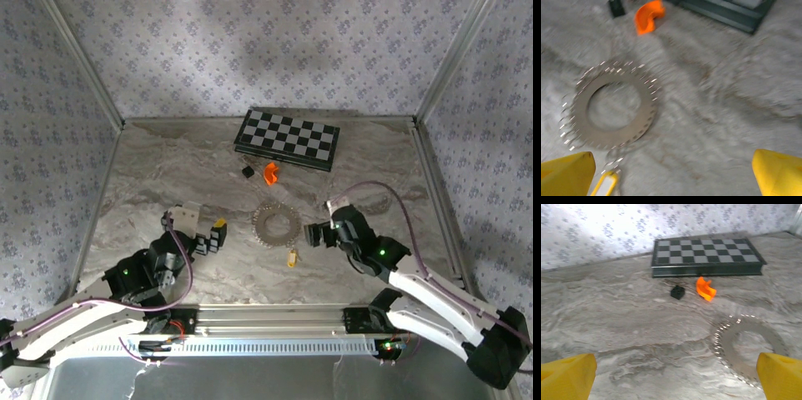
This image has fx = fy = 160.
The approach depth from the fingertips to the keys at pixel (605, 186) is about 7cm.
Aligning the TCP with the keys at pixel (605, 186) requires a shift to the left.
